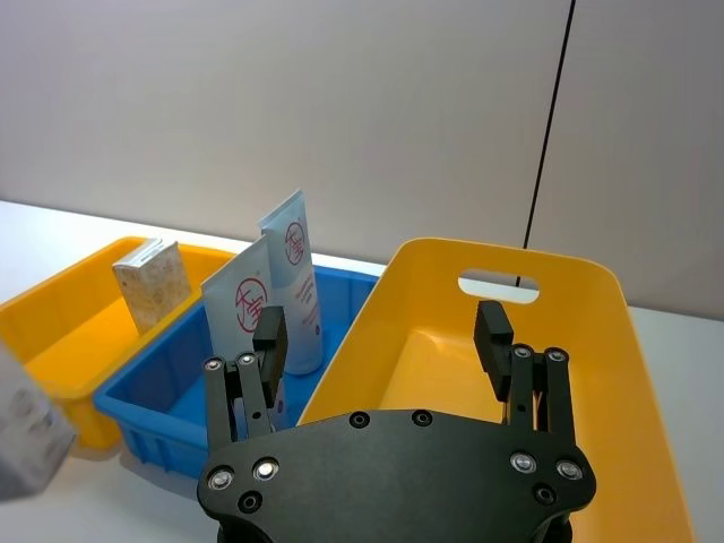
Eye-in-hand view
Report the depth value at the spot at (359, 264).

~63.8 centimetres

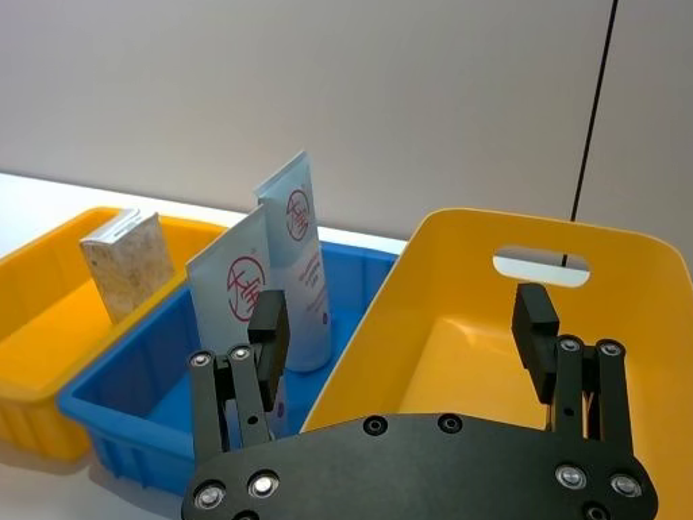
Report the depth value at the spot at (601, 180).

~49.5 centimetres

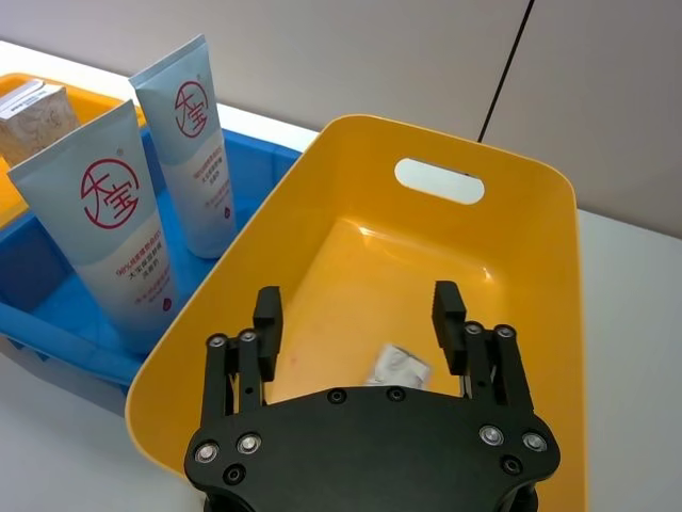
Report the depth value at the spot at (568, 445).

~17.4 centimetres

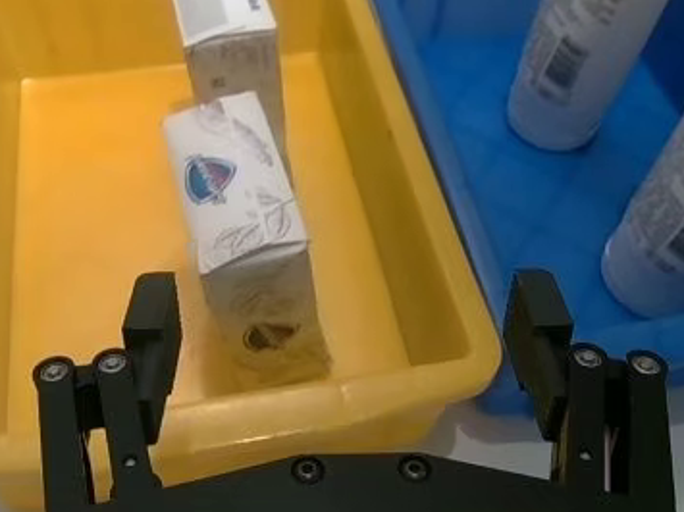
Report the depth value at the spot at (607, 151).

~41.0 centimetres

